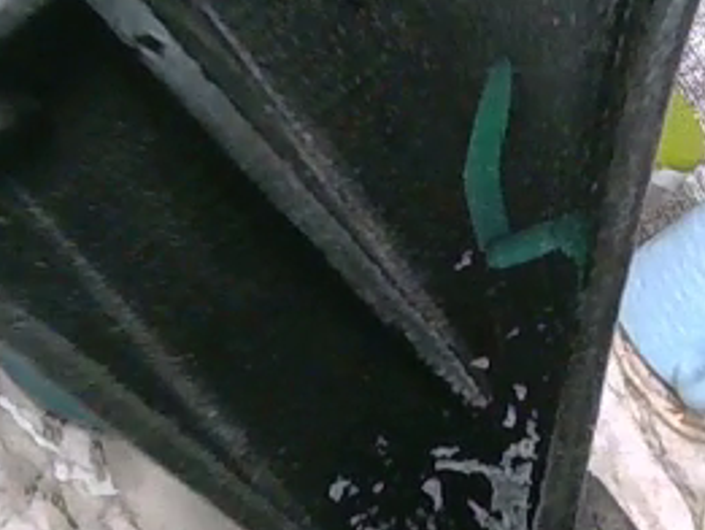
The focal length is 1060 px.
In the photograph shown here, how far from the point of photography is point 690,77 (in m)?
0.69

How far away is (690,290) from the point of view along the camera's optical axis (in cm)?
53.8

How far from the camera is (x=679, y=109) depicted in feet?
1.97

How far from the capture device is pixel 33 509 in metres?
0.33

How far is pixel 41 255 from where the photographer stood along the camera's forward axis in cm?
7.2

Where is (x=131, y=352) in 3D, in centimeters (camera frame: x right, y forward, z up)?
(-1.5, 7.6, -0.6)

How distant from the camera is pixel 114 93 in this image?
0.07 m

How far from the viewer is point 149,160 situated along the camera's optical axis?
73 millimetres

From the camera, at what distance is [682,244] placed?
0.55 m

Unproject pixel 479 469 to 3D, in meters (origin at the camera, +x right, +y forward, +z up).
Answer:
(0.012, 0.097, -0.019)

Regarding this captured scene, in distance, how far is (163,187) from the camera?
0.244ft

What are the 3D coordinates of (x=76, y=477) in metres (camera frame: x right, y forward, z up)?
(-0.087, 0.344, -0.068)
